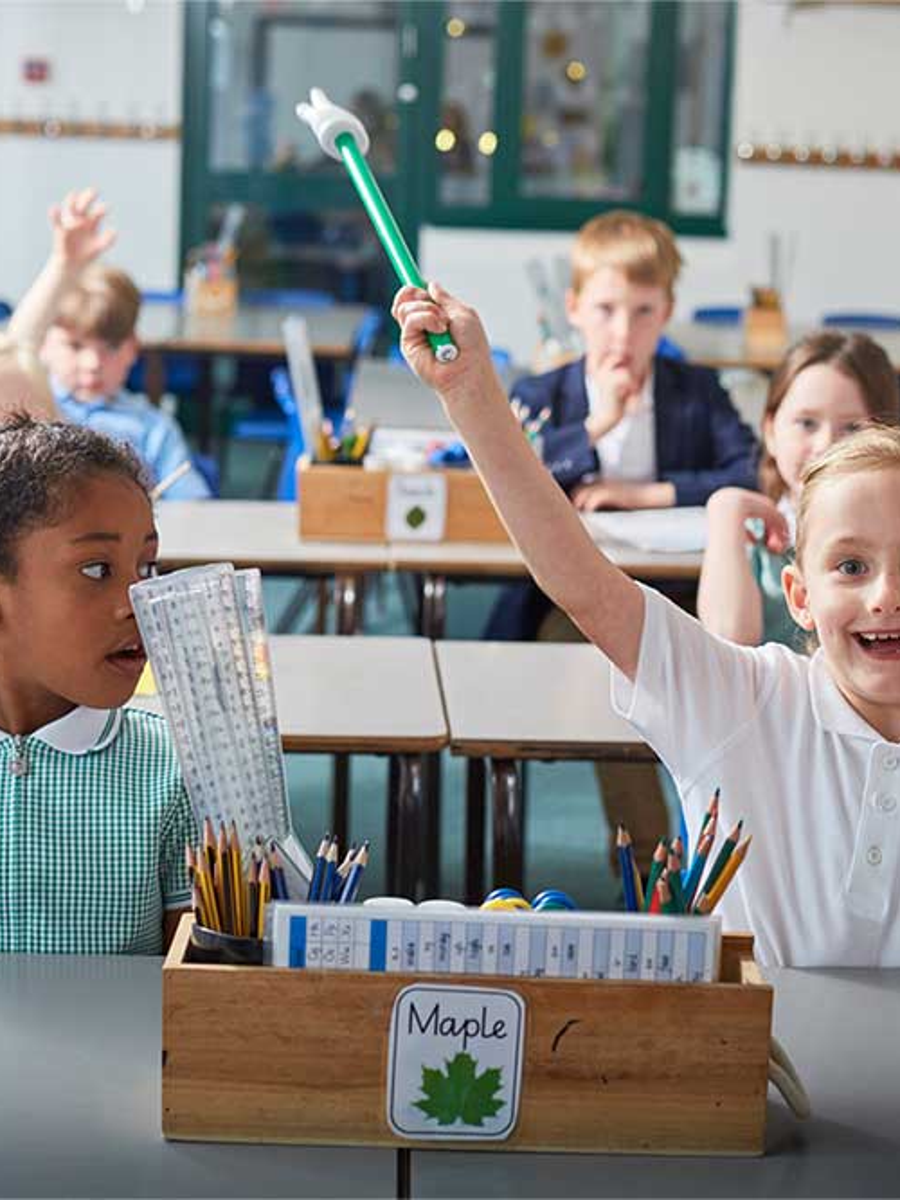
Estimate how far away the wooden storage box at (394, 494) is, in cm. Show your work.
Edges: (296, 503), (494, 510)
Actual size across the view ≈ 32.3 cm
Size in pixels = √((494 − 296)² + (510 − 503)²) = 198 px
Focal length ≈ 2230 px
Distance from the camera = focal length × actual size / size in pixels = 2230 × 32.3 / 198 = 363.8 cm
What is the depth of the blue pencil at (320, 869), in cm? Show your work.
Edges: (329, 835), (320, 902)
Actual size across the view ≈ 4.1 cm
Size in pixels = √((329 − 320)² + (902 − 835)²) = 68 px
Distance from the camera = focal length × actual size / size in pixels = 2230 × 4.1 / 68 = 134.5 cm
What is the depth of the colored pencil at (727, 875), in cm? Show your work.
Edges: (750, 837), (701, 913)
Actual size across the view ≈ 5.4 cm
Size in pixels = √((750 − 701)² + (913 − 837)²) = 90 px
Distance from the camera = focal length × actual size / size in pixels = 2230 × 5.4 / 90 = 133.8 cm
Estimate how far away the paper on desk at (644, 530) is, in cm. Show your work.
Edges: (587, 529), (706, 524)
Actual size across the view ≈ 19.6 cm
Size in pixels = √((706 − 587)² + (529 − 524)²) = 119 px
Distance from the camera = focal length × actual size / size in pixels = 2230 × 19.6 / 119 = 367.3 cm
